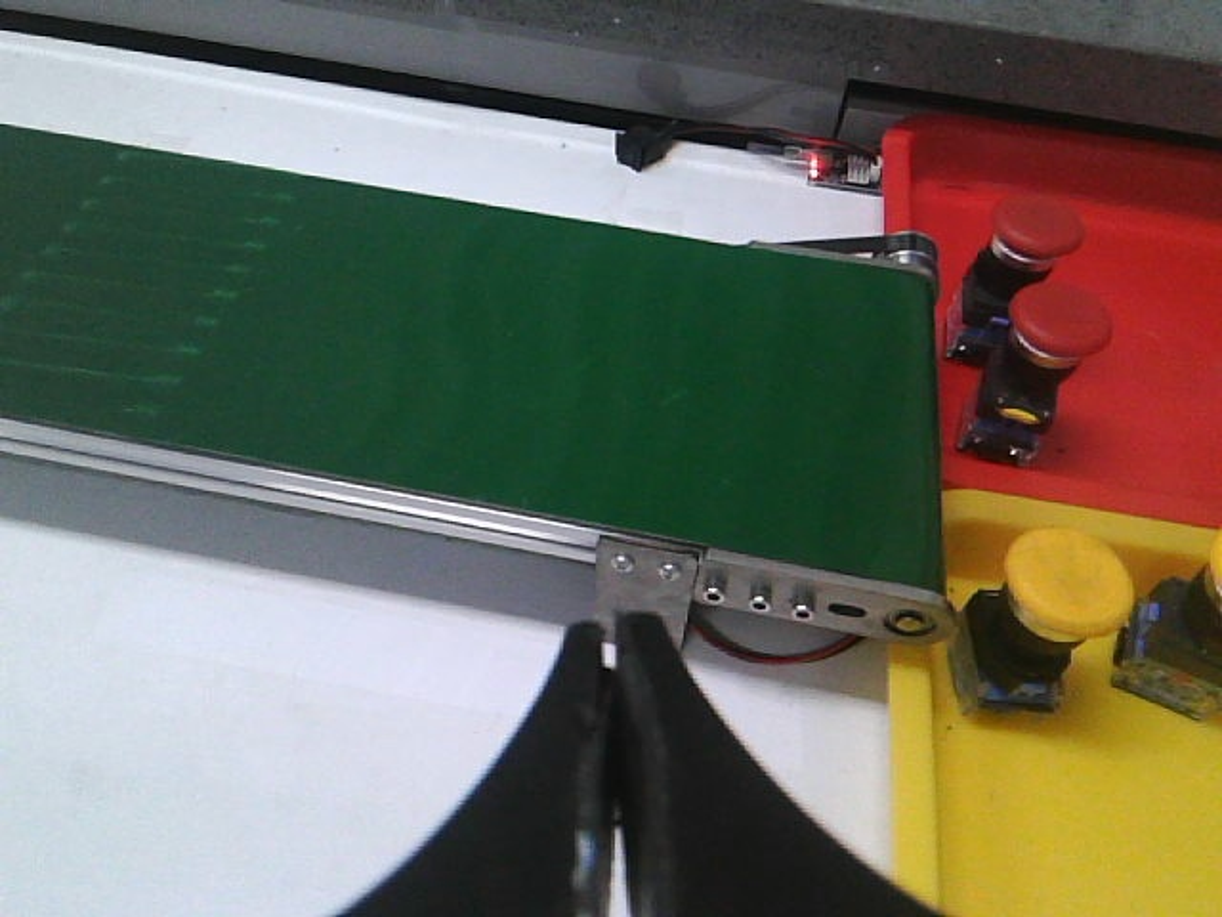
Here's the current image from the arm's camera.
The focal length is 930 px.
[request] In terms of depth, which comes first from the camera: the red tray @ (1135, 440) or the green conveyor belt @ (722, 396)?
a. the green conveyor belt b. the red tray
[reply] a
